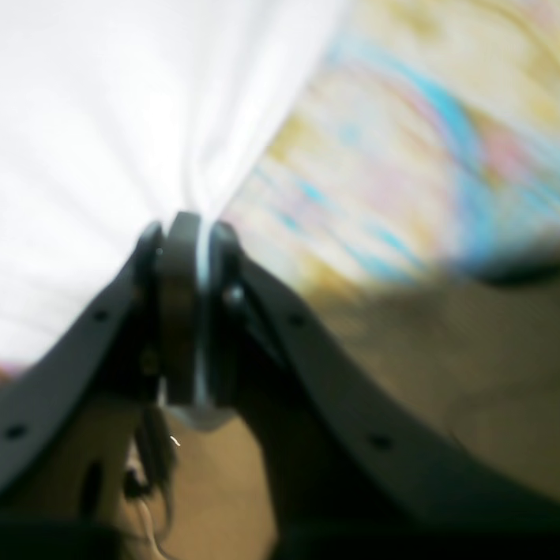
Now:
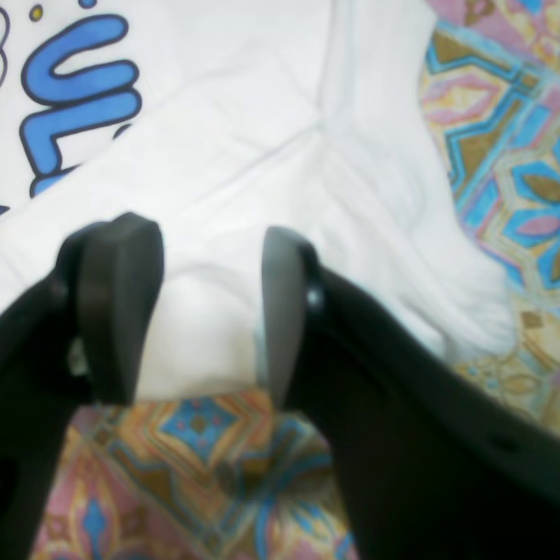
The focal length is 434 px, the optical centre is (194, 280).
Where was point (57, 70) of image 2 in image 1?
out of view
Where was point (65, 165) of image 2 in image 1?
out of view
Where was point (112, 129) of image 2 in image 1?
out of view
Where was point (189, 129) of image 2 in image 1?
out of view
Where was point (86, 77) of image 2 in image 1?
out of view
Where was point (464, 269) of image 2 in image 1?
out of view
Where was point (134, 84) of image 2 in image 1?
out of view
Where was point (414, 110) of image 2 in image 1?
out of view
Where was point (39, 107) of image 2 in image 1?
out of view
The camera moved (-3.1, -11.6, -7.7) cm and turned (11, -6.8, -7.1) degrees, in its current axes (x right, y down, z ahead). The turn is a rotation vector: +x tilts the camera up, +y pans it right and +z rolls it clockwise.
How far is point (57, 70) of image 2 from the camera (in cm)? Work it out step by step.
Same point in image 1: out of view, so can't triangulate
Depth: about 25.4 cm
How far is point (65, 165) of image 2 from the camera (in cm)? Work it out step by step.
Same point in image 1: out of view, so can't triangulate
Depth: about 24.6 cm
